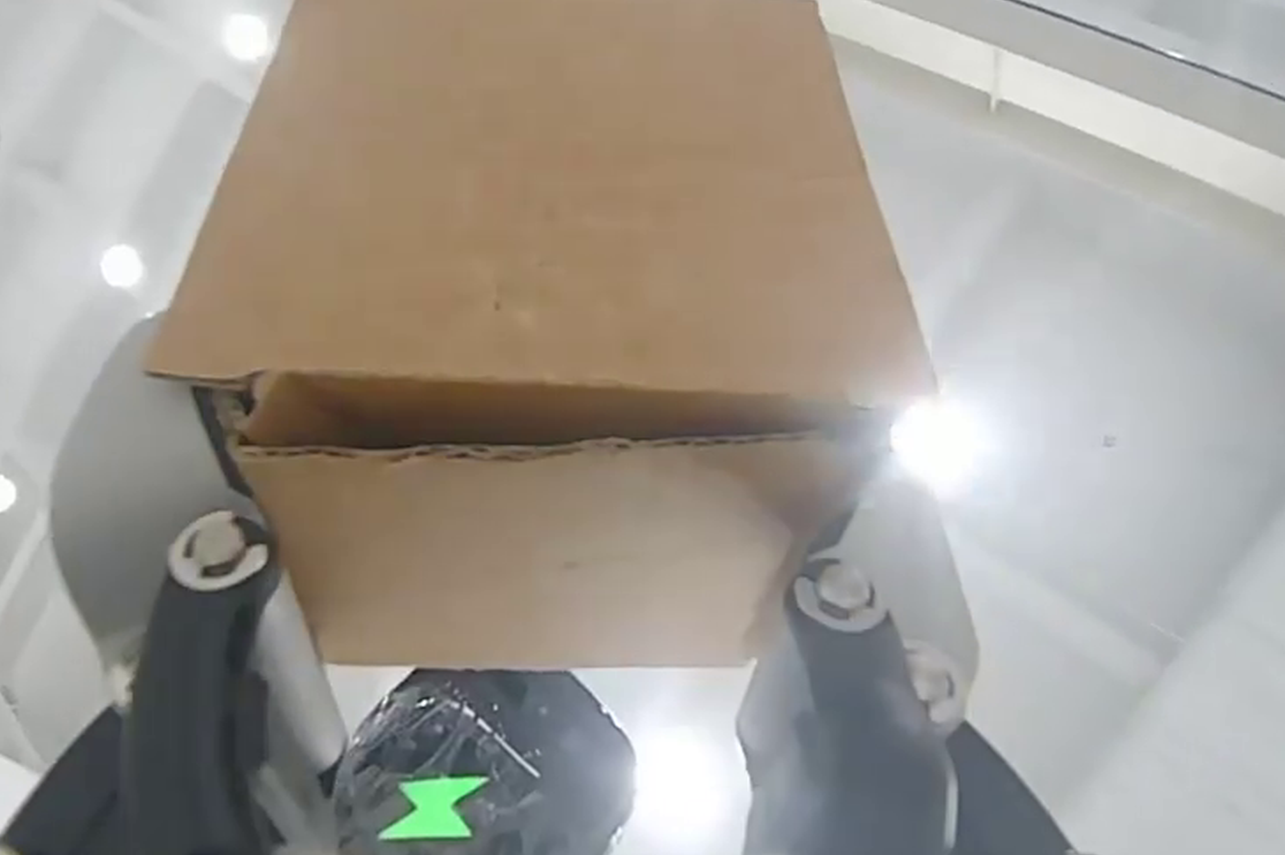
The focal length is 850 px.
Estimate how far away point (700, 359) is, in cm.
9.0
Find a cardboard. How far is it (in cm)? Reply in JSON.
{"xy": [543, 279], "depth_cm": 9.6}
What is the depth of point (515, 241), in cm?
9.9
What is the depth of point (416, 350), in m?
0.09
